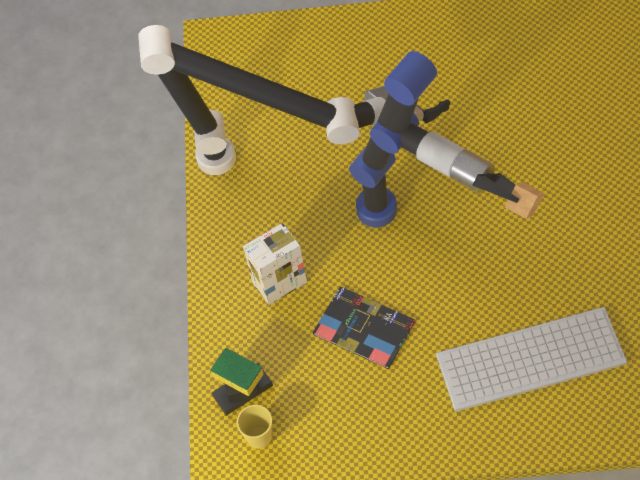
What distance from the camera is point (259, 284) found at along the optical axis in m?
3.040

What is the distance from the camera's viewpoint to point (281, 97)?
9.708ft

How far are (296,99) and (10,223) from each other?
4.487 feet

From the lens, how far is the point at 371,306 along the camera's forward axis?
3.049m

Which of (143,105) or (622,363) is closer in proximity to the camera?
(622,363)

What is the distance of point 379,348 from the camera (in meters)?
3.000

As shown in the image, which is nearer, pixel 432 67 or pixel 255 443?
pixel 432 67

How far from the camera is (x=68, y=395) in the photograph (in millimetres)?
3776

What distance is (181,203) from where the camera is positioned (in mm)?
4035

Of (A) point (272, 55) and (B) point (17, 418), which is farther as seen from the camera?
(B) point (17, 418)

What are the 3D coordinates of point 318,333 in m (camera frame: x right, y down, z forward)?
(-0.003, 0.192, 3.028)

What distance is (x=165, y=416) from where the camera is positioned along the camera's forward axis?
3724 millimetres

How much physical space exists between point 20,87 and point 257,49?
1127mm

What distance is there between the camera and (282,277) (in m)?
3.020

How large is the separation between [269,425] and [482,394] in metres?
0.427

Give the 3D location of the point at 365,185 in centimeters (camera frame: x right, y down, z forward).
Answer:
(9.3, -11.2, 302.0)

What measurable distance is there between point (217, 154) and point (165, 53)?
392mm
